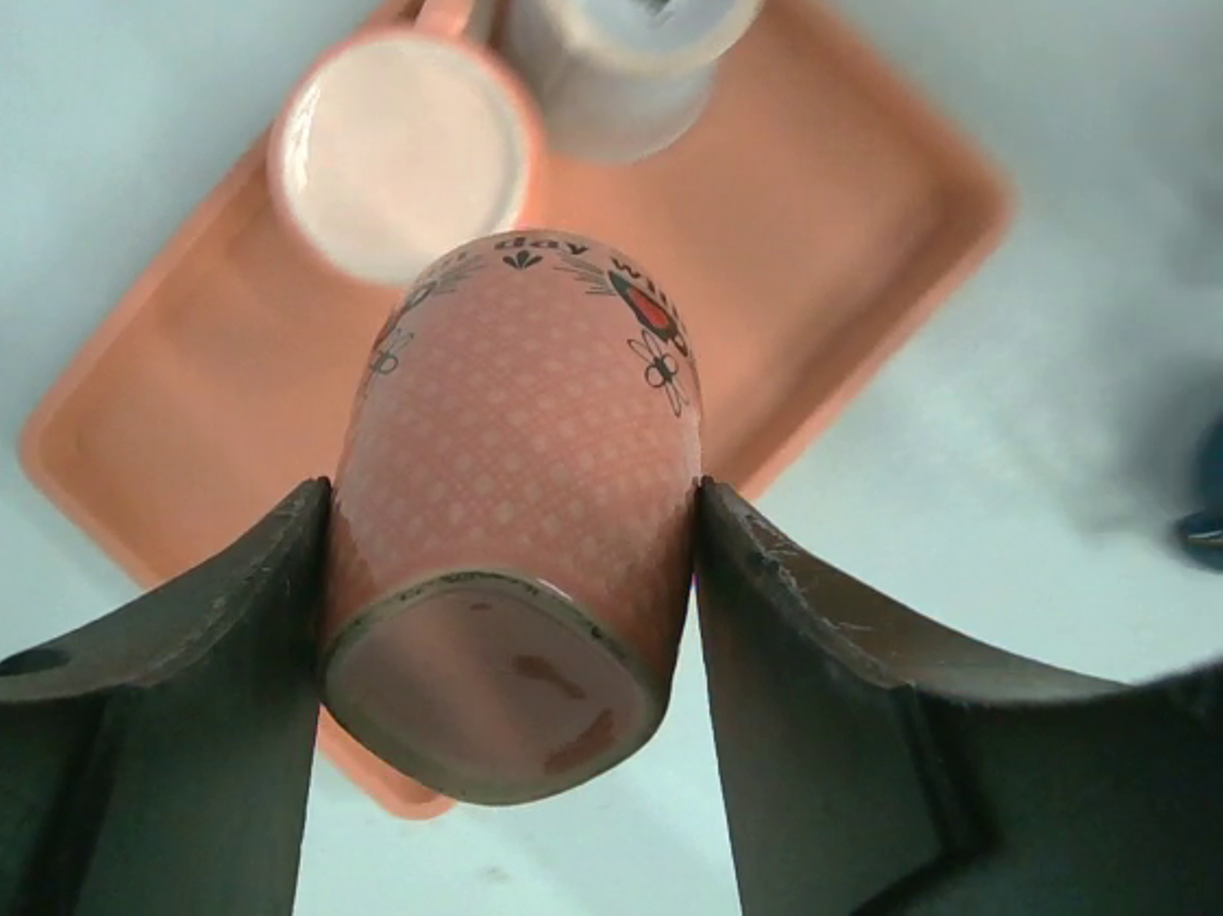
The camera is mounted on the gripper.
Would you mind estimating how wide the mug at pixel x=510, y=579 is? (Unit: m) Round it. 0.05 m
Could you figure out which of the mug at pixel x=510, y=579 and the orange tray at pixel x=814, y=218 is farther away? the orange tray
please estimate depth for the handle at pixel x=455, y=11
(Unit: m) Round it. 0.26 m
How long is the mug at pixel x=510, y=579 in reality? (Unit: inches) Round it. 3 in
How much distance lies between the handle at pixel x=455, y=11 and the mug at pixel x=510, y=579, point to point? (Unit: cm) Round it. 21 cm
